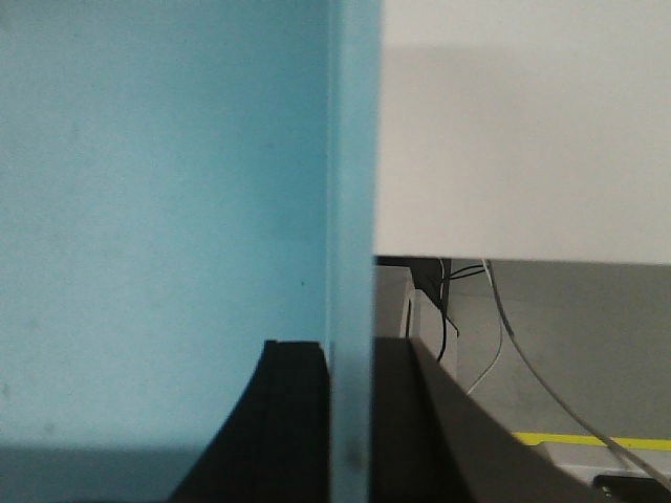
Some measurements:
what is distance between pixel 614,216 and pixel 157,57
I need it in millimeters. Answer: About 268 millimeters
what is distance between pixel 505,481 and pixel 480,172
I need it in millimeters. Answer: About 265 millimeters
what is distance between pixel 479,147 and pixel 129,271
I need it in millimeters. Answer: About 213 millimeters
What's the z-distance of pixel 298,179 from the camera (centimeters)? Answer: About 18.8 centimeters
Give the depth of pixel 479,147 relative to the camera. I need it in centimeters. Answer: About 31.3 centimeters
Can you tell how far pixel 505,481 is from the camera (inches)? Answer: About 2.7 inches
